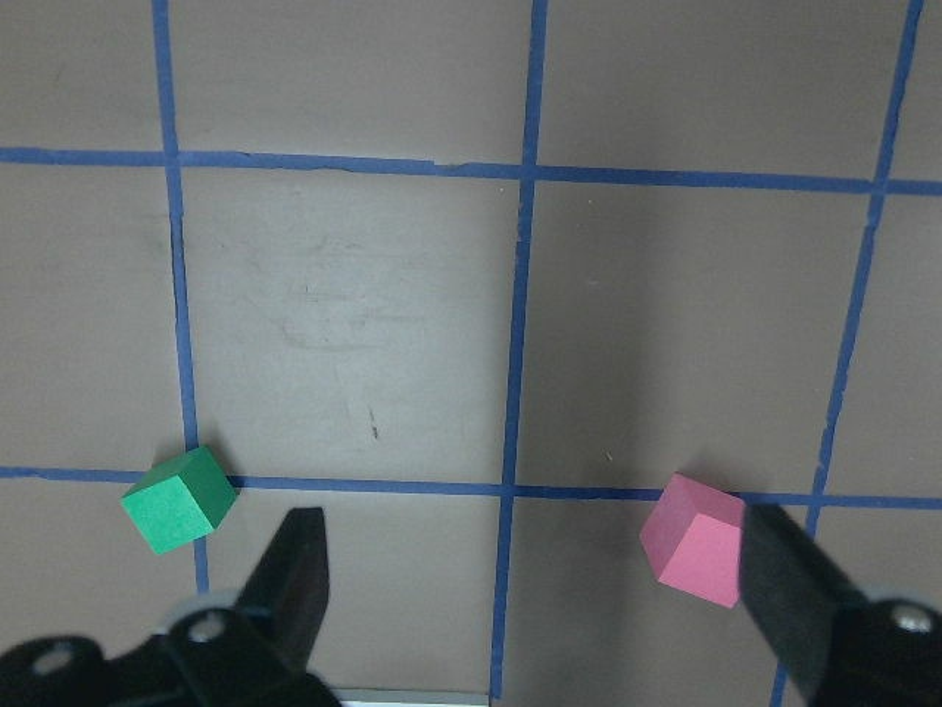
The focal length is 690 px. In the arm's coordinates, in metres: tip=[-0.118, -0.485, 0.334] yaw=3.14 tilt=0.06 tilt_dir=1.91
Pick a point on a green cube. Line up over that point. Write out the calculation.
Green cube: at (181, 500)
Where the gripper would land: (500, 282)
Offset right in the picture ≈ -0.224 m
Offset up in the picture ≈ -0.140 m
Picture right, in the arm's axes = (cos(yaw), sin(yaw)) = (cos(3.14), sin(3.14)) = (-1.000, 0.002)
Picture up, in the arm's axes = (-sin(yaw), cos(yaw)) = (-0.002, -1.000)
Move = offset right × picture right + offset up × picture up = -0.224 × (-1.000, 0.002) + (-0.140) × (-0.002, -1.000) = (0.224, 0.140) m
Target = tip + move = (-0.118, -0.485) + (0.224, 0.140) = (0.106, -0.345) m
Distance to move = √(0.224² + 0.140²) = 0.264 m
Lined up to begin with (within 0.02 m)? 0.264 ≥ 0.02, so no
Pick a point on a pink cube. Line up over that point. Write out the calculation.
Pink cube: at (692, 533)
Where the gripper would land: (500, 282)
Offset right in the picture ≈ 0.128 m
Offset up in the picture ≈ -0.166 m
Picture right, in the arm's axes = (cos(yaw), sin(yaw)) = (cos(3.14), sin(3.14)) = (-1.000, 0.002)
Picture up, in the arm's axes = (-sin(yaw), cos(yaw)) = (-0.002, -1.000)
Move = offset right × picture right + offset up × picture up = 0.128 × (-1.000, 0.002) + (-0.166) × (-0.002, -1.000) = (-0.128, 0.166) m
Target = tip + move = (-0.118, -0.485) + (-0.128, 0.166) = (-0.246, -0.319) m
Distance to move = √((-0.128)² + 0.166²) = 0.210 m
Lined up to begin with (within 0.02 m)? 0.210 ≥ 0.02, so no
